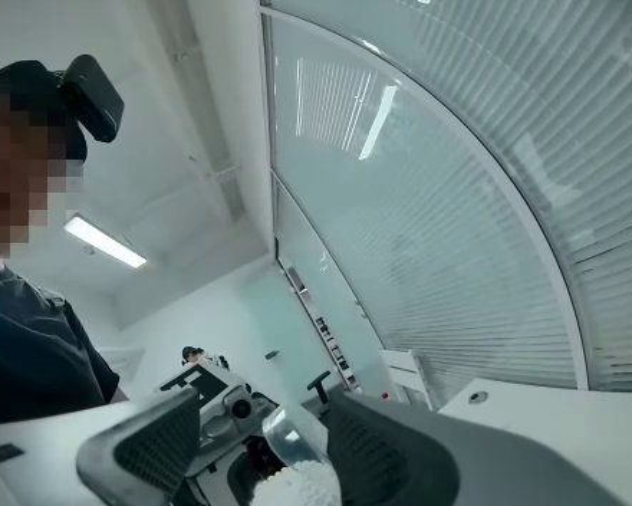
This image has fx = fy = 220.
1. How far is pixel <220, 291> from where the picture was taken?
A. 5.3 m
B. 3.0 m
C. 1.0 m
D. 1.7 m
B
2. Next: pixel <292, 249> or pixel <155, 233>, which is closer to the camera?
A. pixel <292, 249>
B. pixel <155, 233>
A
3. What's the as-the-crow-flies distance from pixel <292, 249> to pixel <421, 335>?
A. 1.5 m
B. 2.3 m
A
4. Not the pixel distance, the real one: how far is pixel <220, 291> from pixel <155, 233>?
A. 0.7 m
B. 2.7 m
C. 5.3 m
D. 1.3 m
D
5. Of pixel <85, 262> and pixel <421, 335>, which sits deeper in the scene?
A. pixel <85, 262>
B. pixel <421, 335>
A
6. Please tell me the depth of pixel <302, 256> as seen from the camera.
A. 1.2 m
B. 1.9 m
B
